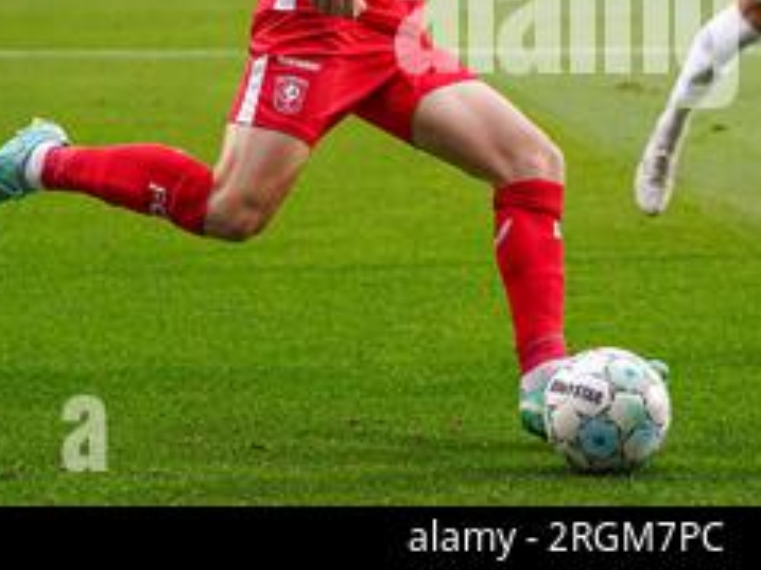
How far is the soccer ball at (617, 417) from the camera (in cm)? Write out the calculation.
Edges: (609, 346), (609, 473)
Actual size ≈ 29.8 cm
Apparent size = 473 - 346 = 127 px
Focal length ≈ 2570 px
Depth = focal length × actual size / apparent size = 2570 × 29.8 / 127 = 603.0 cm
